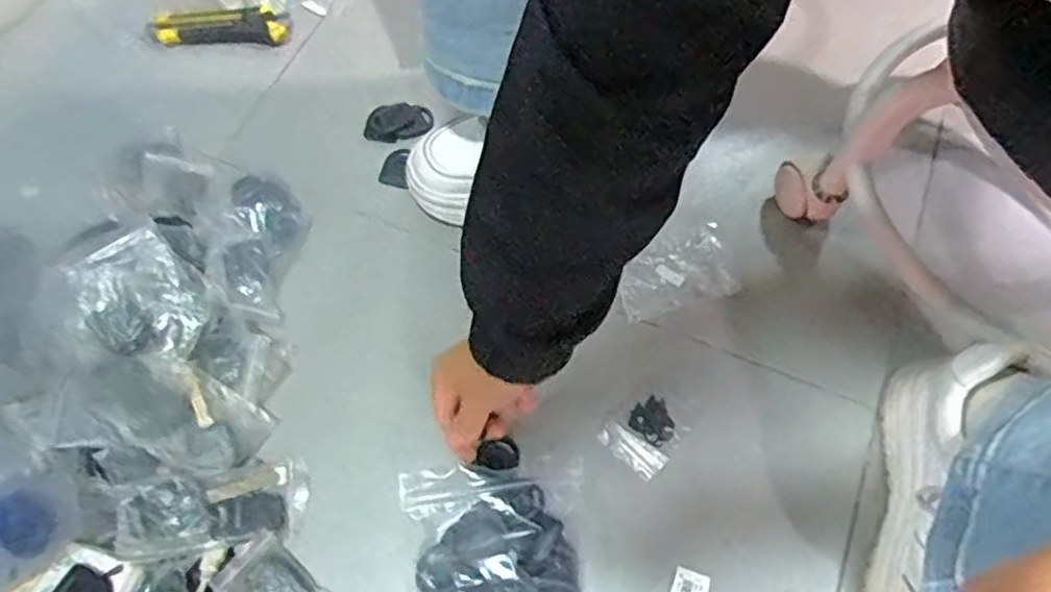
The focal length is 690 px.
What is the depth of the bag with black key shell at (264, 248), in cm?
56.8
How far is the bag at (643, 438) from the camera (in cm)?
51.9
